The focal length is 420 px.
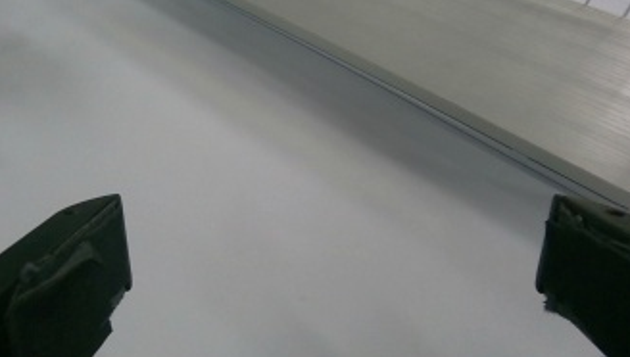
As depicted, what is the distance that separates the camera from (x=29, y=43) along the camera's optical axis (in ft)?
1.029

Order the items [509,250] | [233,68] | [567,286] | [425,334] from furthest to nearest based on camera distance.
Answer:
1. [233,68]
2. [509,250]
3. [425,334]
4. [567,286]

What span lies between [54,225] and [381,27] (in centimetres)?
26.3

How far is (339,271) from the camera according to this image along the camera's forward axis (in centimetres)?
19.5

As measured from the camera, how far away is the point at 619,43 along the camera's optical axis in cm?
27.5

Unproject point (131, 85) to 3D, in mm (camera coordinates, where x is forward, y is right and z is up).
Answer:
(281, -126, 64)

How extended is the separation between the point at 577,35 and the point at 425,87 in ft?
0.386

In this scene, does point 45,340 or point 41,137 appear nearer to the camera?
point 45,340

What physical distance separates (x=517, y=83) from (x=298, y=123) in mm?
131

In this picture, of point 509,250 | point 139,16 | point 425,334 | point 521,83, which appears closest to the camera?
point 425,334

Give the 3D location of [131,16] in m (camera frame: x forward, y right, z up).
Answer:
(0.335, -0.150, 0.133)

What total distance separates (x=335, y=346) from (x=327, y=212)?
6.7 cm

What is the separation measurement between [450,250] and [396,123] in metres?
0.086

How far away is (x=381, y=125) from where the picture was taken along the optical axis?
0.828ft

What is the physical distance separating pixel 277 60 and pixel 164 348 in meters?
0.200

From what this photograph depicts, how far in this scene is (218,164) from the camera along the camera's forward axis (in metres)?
0.237

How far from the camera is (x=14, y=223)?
213mm

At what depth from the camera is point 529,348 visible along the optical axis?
0.570ft

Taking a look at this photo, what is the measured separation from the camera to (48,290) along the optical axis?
61 millimetres

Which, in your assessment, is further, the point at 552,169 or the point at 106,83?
the point at 106,83

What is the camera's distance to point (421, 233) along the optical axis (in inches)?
8.17

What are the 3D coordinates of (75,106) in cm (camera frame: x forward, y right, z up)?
(26.9, -15.9, 4.8)

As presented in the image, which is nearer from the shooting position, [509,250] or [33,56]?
[509,250]
